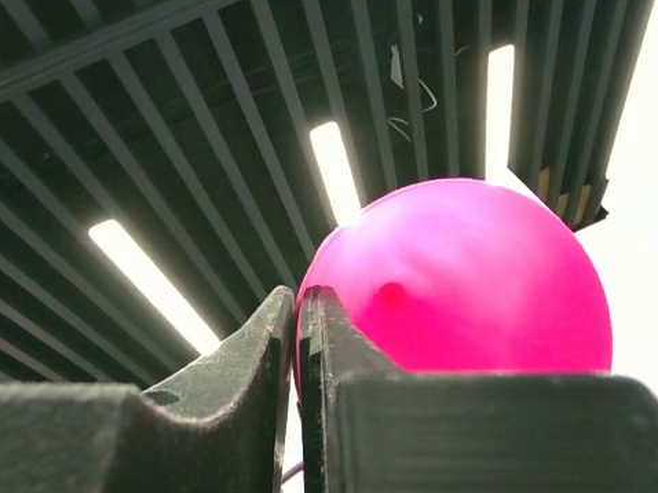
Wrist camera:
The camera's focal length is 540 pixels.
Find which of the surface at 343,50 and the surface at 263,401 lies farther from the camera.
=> The surface at 343,50
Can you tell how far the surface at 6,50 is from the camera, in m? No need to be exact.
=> 1.6 meters
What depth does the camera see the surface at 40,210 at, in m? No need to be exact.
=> 2.1 meters
